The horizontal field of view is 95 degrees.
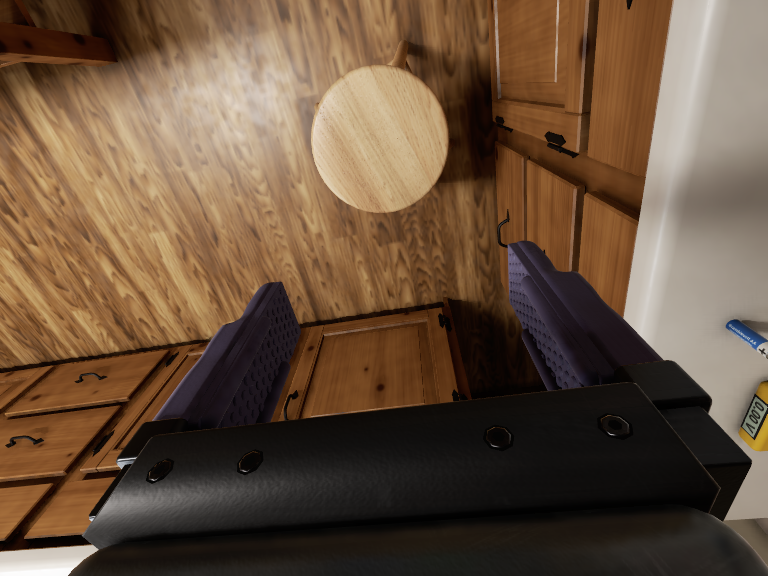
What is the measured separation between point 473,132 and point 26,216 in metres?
1.661

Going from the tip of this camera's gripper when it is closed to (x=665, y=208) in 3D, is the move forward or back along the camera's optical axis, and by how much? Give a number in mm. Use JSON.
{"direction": "forward", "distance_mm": 174}

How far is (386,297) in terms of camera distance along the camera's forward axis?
145.0 cm

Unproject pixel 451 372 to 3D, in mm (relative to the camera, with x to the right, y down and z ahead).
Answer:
(194, 243, 1014)

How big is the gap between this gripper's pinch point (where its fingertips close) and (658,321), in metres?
0.373

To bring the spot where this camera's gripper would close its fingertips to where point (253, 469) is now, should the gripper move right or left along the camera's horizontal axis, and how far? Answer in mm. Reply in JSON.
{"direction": "left", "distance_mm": 28}

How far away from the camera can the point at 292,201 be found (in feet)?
4.142

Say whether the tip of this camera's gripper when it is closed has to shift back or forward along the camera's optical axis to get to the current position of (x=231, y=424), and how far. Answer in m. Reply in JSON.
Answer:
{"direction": "back", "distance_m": 0.052}

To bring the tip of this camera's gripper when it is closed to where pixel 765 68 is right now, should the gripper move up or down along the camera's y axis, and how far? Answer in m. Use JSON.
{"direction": "up", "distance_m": 0.167}

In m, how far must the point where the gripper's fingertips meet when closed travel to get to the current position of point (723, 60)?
0.323

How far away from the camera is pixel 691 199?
0.316 metres

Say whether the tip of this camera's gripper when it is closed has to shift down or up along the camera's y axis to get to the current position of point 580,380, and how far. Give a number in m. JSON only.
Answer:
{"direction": "down", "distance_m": 0.020}

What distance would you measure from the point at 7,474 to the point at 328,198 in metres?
1.260

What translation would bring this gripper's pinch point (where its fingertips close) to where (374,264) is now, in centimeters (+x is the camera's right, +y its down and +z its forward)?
(-4.2, -9.3, 122.3)

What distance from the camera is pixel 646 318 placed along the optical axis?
0.386m

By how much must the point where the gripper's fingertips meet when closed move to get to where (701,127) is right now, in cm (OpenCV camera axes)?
(25.4, -13.2, 13.4)

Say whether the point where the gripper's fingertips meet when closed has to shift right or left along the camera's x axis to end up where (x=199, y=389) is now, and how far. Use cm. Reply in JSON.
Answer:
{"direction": "left", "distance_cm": 5.6}

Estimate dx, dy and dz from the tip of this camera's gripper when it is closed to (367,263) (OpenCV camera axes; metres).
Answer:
(-0.070, -0.097, 1.222)

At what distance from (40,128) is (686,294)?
1.744 meters

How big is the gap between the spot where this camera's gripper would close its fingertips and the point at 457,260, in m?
1.239
